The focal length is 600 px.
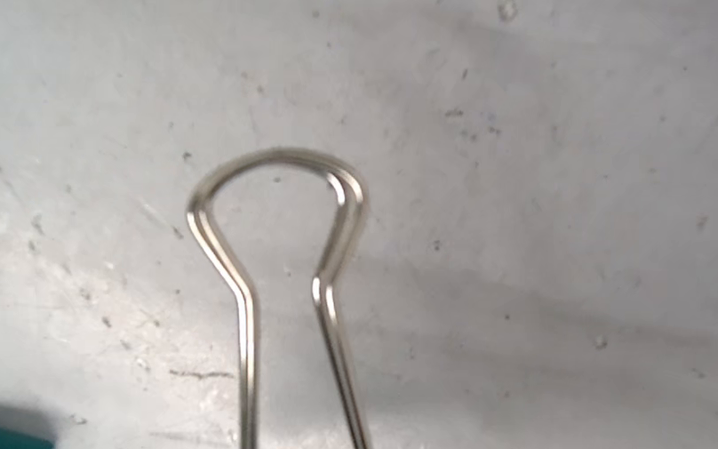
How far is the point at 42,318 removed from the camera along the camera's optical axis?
123 millimetres

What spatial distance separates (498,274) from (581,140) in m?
0.03

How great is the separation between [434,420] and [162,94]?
0.265 ft

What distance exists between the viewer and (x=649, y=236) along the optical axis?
0.12 meters

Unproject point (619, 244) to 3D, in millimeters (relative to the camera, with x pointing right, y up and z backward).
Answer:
(49, -5, -118)

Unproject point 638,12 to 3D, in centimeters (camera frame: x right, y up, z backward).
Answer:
(4.7, 3.2, -11.3)

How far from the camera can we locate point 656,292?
119mm

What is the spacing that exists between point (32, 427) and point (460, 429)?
0.313 ft

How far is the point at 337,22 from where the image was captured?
114 mm

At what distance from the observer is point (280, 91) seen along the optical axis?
0.12 meters

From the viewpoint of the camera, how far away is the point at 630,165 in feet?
0.38

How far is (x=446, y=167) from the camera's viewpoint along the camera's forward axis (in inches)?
4.59

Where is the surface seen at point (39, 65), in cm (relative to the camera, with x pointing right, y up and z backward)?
(-5.9, 2.6, -11.5)

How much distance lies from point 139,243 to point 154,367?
2.5 centimetres

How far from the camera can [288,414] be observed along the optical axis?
124 millimetres

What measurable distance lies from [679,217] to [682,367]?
0.094ft

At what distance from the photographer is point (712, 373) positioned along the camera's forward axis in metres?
0.12

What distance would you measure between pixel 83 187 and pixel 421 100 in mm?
67
